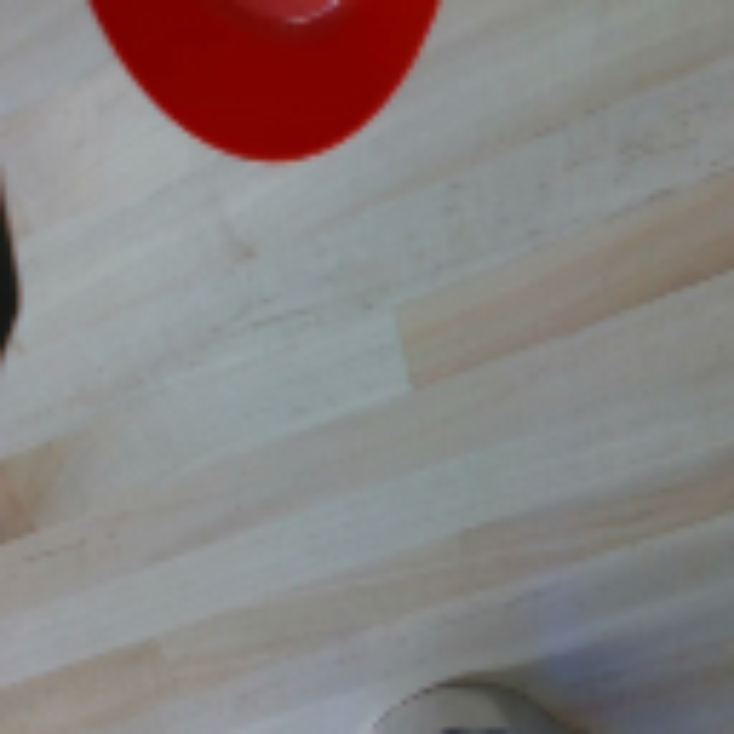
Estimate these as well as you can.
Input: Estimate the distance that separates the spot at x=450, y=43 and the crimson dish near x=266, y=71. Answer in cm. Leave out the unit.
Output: 6.8
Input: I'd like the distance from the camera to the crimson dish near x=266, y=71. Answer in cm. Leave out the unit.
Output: 24.8
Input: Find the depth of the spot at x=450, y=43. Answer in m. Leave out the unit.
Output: 0.261
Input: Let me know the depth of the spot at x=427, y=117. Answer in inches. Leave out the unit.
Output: 10.7
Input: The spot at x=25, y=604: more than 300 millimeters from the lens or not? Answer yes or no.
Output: Yes.
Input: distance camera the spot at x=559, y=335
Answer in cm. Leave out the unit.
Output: 30.8
